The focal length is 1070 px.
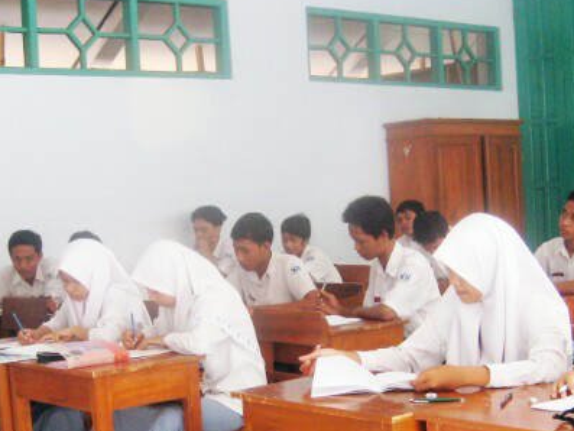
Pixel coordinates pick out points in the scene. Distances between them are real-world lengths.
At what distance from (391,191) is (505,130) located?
1101 millimetres

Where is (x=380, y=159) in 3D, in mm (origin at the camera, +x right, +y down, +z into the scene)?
(721, -425, 8185)

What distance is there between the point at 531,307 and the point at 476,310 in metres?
0.16

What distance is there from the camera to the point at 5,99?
629 cm

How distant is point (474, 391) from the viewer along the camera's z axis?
2613 mm

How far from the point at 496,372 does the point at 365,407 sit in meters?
0.40

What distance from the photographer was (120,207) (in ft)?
22.0

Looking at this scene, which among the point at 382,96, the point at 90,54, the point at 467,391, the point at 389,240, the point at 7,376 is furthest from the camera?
the point at 382,96

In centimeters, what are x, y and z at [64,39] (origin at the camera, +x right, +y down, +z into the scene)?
(-136, -107, 665)

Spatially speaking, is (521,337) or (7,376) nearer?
(521,337)

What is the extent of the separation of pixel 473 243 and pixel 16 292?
386 centimetres

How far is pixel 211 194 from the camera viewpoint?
280 inches

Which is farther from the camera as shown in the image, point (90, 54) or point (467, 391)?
point (90, 54)

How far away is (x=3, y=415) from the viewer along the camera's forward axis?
3812mm

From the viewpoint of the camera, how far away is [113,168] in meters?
6.70

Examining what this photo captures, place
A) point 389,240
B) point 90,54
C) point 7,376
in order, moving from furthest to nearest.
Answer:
point 90,54
point 389,240
point 7,376

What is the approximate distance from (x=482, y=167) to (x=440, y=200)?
0.59 metres

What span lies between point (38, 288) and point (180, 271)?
2.31m

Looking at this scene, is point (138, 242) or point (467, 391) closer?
point (467, 391)

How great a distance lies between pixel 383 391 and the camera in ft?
8.70

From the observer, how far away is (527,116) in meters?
9.17

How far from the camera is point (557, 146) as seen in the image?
8956 mm

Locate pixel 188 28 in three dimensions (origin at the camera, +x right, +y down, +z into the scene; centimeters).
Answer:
(-65, -124, 717)
